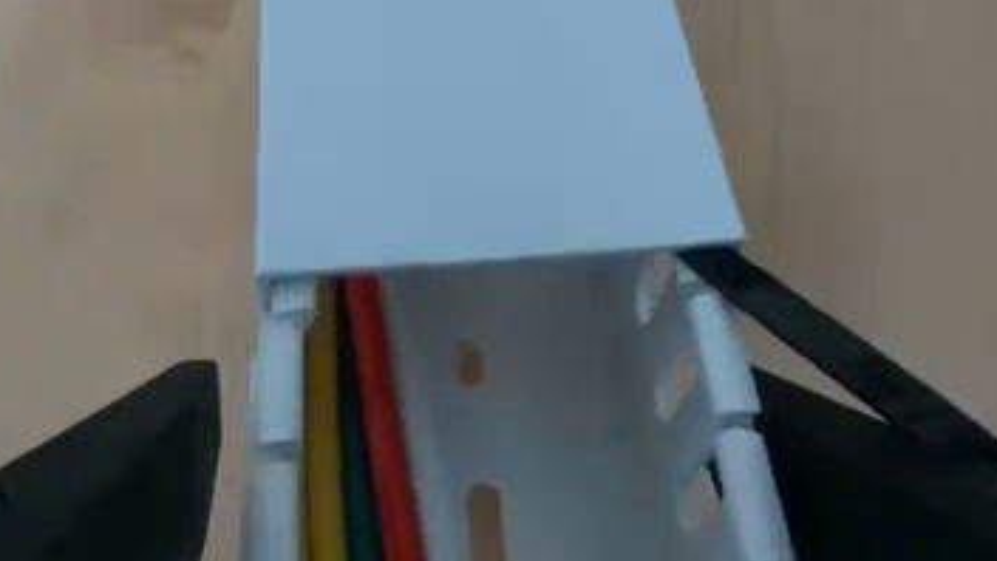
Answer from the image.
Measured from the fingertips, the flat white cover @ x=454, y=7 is 4.7 cm away.
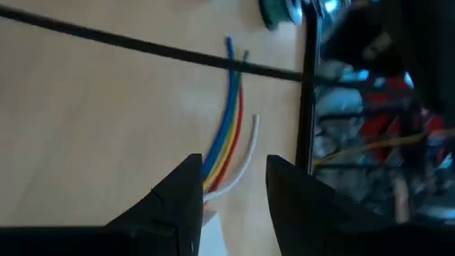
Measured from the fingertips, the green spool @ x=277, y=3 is 31.2 cm away.
